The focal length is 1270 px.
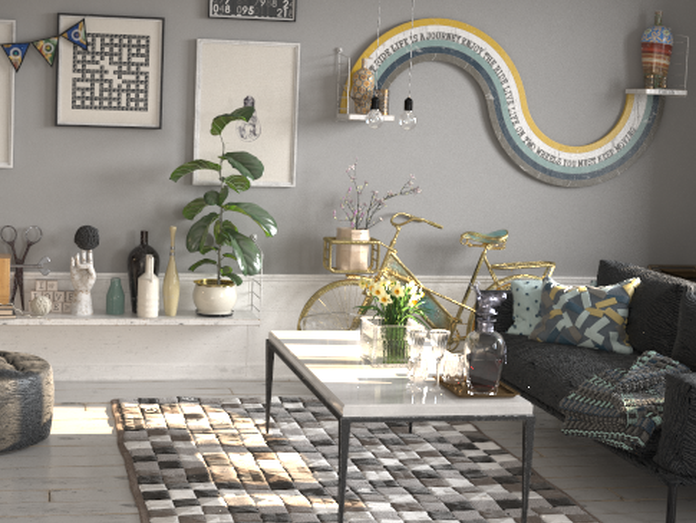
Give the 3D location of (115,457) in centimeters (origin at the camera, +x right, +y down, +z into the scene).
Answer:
(-101, 85, 552)

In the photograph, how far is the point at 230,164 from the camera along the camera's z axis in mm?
7015

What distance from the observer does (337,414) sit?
4.56 metres

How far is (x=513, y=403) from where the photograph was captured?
4.69m

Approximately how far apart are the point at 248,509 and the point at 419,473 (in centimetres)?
90

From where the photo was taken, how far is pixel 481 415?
15.2 feet

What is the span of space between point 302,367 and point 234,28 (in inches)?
98.1

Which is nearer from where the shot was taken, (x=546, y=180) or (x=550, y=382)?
(x=550, y=382)

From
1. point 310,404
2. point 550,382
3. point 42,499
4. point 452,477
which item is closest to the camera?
point 42,499

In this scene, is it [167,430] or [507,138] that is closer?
[167,430]

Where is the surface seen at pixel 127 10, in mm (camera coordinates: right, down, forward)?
(-1200, -1360, 6789)

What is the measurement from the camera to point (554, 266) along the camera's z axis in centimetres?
735

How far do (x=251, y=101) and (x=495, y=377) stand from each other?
9.24 feet

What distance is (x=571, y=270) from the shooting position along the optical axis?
762 centimetres

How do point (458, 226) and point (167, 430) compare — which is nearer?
point (167, 430)

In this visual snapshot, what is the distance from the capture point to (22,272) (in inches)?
268

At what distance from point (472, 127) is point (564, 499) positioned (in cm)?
276

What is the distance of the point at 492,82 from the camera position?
7311 millimetres

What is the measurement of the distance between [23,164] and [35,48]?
0.63 m

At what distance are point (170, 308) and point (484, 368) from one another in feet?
8.32

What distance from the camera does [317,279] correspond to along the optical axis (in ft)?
23.7

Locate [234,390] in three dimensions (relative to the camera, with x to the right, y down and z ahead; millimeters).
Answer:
(-617, 695, 6907)

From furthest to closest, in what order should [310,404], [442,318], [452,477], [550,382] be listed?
[442,318] > [310,404] > [550,382] > [452,477]
